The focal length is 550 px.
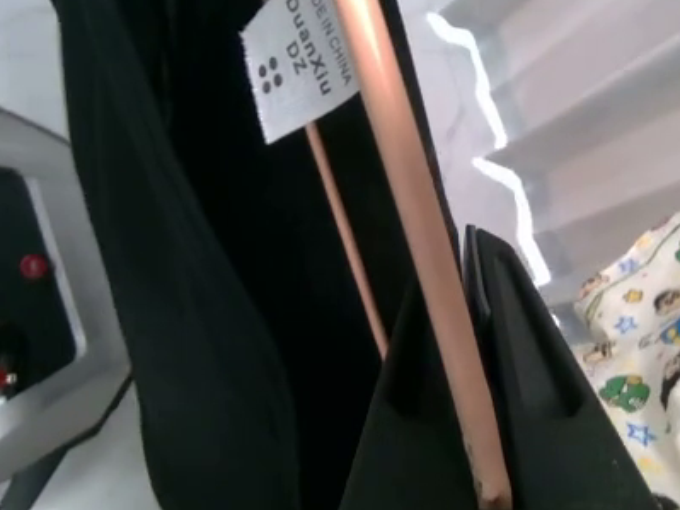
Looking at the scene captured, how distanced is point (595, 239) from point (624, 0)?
567 mm

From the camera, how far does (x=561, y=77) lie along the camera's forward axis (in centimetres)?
135.5

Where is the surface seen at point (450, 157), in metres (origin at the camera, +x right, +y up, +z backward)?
(0.301, 0.264, -1.479)

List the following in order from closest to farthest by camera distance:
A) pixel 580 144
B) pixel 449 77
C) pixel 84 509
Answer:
pixel 84 509 < pixel 580 144 < pixel 449 77

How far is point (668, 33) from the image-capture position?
1070mm

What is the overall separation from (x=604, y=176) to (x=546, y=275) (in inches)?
13.01

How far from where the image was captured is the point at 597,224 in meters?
1.351

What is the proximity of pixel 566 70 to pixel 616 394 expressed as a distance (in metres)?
1.025

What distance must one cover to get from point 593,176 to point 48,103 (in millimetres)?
1198

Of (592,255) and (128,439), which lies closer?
(128,439)

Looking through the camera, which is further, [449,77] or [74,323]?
[449,77]

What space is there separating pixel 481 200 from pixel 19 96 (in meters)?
1.063

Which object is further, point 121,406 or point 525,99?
point 525,99

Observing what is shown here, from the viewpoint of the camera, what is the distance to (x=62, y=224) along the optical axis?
0.822 meters

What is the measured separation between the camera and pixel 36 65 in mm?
1095

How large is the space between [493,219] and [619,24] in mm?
571

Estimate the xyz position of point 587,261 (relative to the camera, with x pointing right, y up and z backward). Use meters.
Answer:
(0.658, -0.017, -1.403)

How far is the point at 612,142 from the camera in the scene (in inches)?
49.42

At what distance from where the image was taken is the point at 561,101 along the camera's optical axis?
53.93 inches

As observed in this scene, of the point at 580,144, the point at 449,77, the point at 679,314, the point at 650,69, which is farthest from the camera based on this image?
the point at 449,77

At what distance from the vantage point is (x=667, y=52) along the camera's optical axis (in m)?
1.077

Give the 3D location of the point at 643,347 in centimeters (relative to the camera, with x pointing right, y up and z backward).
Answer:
(33.3, -10.1, -56.8)

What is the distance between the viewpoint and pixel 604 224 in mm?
1328
